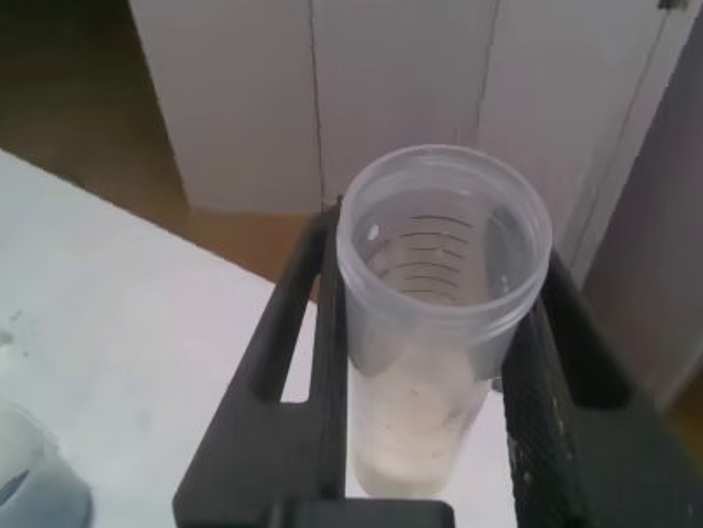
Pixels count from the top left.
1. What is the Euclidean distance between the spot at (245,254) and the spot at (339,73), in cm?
About 60.4 centimetres.
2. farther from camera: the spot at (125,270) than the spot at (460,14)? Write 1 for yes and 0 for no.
0
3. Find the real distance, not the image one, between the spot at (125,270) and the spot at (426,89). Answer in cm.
About 79.2 centimetres.
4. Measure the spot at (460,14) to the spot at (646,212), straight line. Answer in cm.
About 50.0 centimetres.
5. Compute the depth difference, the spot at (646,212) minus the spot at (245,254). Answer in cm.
About -58.2 centimetres.
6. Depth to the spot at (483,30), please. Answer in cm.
About 99.7 centimetres.
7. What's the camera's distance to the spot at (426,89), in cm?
About 114.6 centimetres.
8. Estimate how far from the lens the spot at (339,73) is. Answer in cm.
About 123.3 centimetres.
